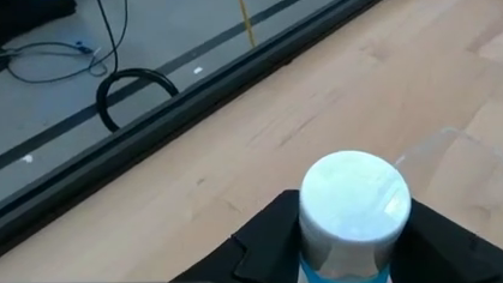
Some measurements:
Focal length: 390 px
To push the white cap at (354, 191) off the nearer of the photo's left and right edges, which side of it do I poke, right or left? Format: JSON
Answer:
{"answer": "left"}
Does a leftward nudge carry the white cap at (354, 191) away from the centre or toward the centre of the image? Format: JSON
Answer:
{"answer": "toward the centre"}
